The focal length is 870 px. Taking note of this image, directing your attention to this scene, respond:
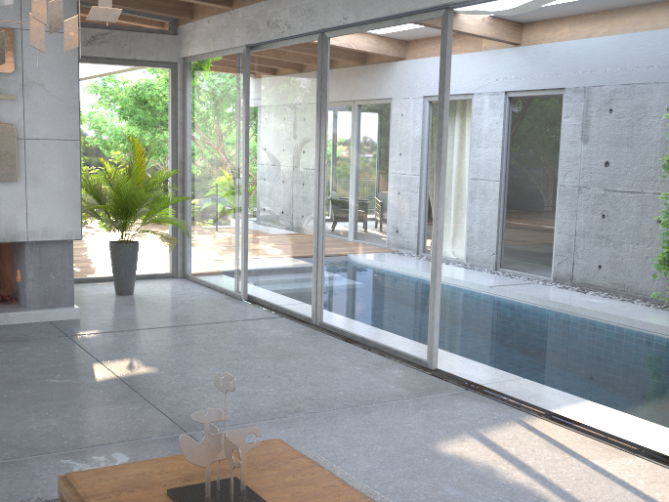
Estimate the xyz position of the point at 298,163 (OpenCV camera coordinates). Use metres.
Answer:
(-0.35, -0.85, 8.50)

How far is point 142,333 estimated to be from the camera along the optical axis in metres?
7.76

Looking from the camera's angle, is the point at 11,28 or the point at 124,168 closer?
the point at 11,28

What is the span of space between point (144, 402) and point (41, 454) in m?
1.04

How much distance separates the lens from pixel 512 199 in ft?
39.4

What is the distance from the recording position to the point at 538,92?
1146 centimetres

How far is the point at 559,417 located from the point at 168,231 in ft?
21.5

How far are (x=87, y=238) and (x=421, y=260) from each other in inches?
202

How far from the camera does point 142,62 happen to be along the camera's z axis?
10483 millimetres

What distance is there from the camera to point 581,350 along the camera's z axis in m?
7.86

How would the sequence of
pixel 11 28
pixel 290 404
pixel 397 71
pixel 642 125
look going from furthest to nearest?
pixel 642 125 → pixel 11 28 → pixel 397 71 → pixel 290 404

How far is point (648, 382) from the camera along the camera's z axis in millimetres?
6818

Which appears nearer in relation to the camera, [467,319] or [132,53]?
[467,319]

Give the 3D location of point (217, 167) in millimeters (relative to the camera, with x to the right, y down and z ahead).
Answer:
(-1352, -961, 9988)

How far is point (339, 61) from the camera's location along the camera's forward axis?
25.5ft

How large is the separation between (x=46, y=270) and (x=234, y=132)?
258 centimetres

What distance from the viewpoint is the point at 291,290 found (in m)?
8.73

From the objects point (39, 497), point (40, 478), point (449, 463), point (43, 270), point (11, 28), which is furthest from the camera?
point (43, 270)

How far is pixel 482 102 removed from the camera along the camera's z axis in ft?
40.5

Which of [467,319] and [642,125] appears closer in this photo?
[467,319]

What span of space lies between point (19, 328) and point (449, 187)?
7.27 meters

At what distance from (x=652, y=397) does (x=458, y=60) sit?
7468 millimetres

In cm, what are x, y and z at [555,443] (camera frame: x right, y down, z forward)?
(131, 115, 514)
